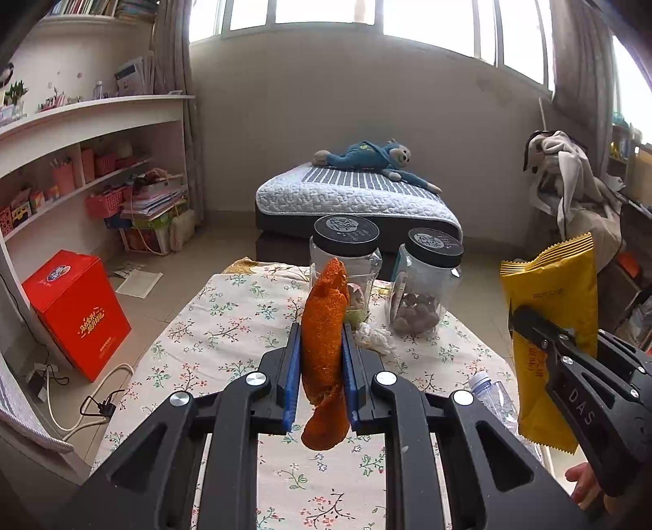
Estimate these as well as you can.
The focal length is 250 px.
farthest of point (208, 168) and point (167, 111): point (208, 168)
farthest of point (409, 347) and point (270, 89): point (270, 89)
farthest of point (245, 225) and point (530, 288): point (245, 225)
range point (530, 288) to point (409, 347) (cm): 27.5
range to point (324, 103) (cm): 97.3
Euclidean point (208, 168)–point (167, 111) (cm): 42.5
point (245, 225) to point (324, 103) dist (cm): 75.7
